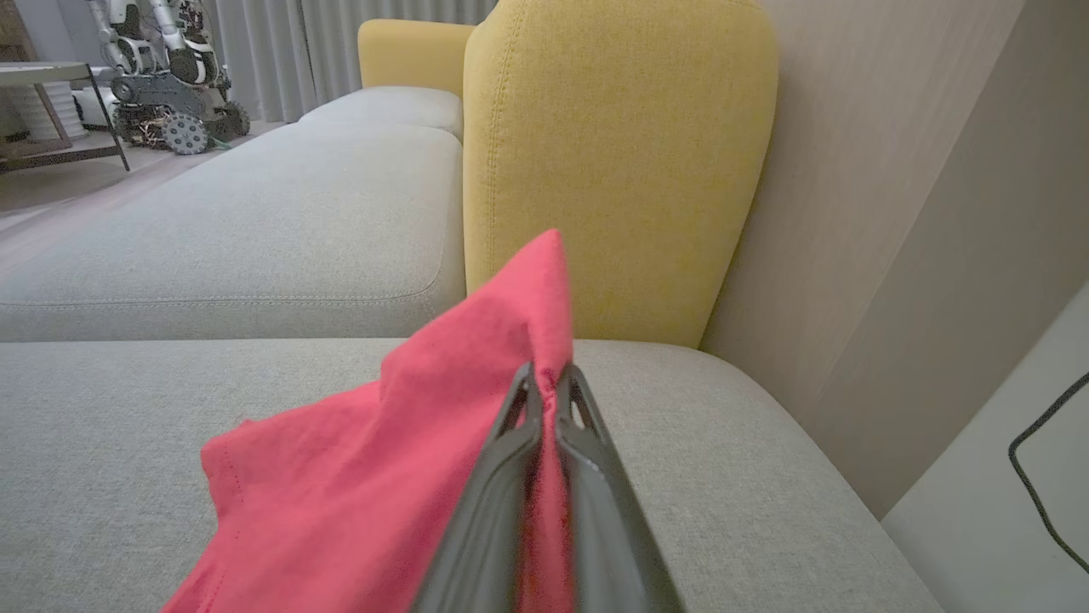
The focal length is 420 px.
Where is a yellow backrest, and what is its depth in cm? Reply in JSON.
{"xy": [622, 86], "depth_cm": 36.5}
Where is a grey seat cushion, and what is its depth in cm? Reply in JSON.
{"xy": [777, 546], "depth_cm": 23.9}
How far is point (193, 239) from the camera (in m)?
0.53
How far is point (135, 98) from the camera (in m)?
2.17
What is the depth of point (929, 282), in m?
0.33
